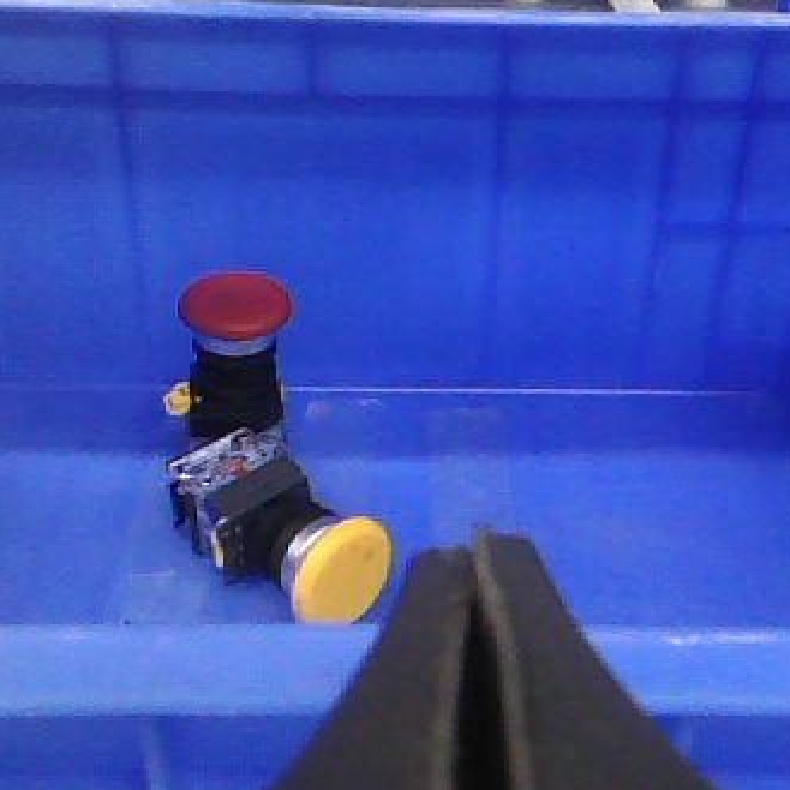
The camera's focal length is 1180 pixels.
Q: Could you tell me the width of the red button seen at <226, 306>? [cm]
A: 3.8 cm
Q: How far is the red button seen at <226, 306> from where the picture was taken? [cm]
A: 40.8 cm
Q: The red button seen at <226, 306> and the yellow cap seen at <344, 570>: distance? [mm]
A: 101 mm
